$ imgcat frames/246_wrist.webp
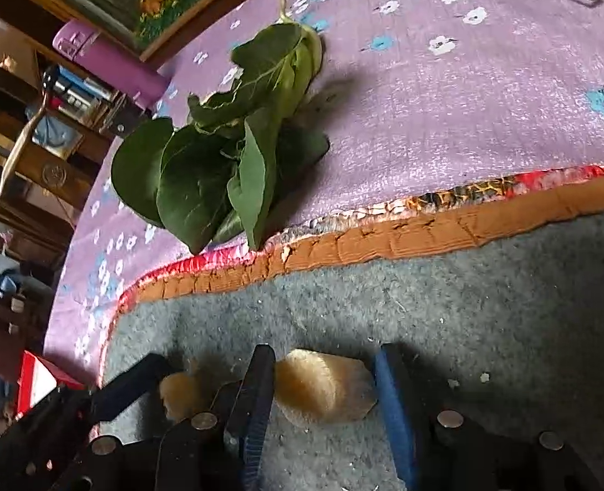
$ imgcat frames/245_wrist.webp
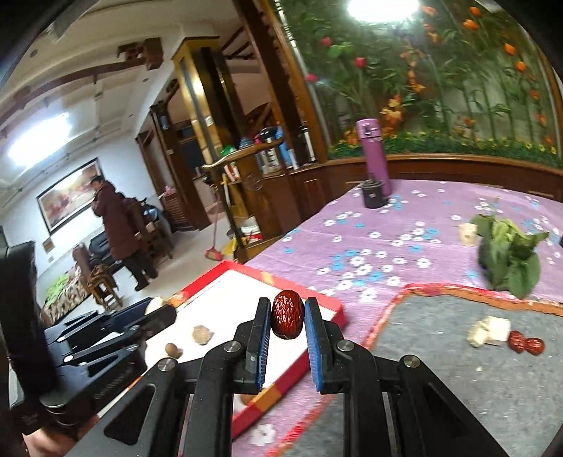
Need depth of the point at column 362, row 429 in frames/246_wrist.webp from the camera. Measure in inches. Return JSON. {"answer_in": 4.5}
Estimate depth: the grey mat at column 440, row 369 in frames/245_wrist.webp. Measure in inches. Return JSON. {"answer_in": 5.7}
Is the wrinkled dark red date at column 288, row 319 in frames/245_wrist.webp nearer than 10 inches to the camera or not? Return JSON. {"answer": true}
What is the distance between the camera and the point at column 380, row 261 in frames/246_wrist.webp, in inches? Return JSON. {"answer_in": 5.2}
